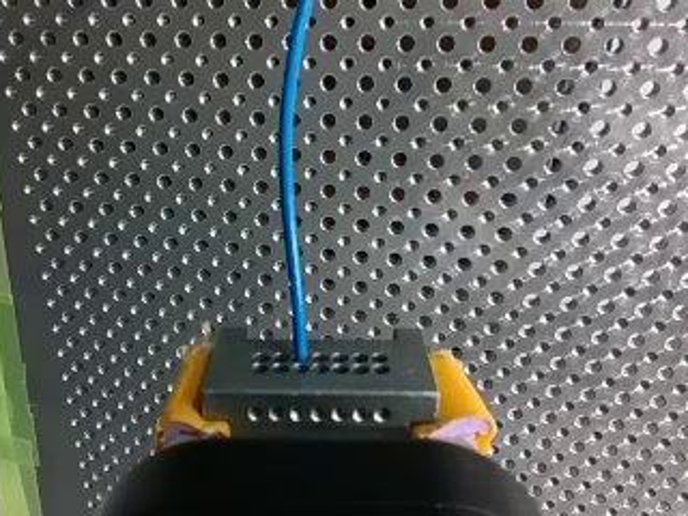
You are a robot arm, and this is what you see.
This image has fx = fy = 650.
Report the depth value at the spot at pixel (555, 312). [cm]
38.3 cm
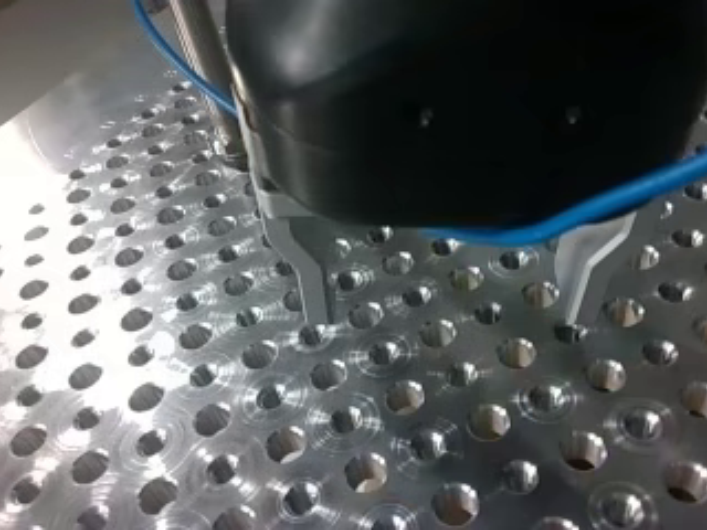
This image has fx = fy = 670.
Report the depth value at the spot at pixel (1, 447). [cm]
16.5 cm
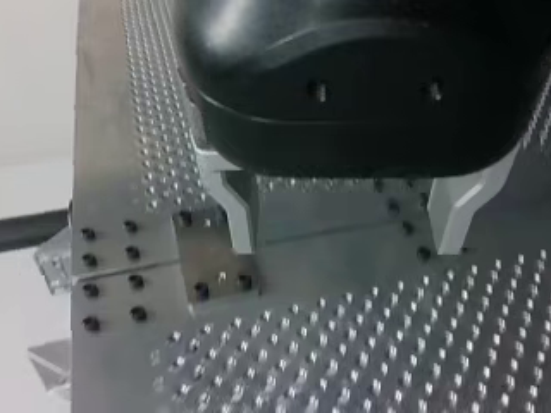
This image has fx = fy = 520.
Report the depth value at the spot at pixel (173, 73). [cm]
62.3 cm
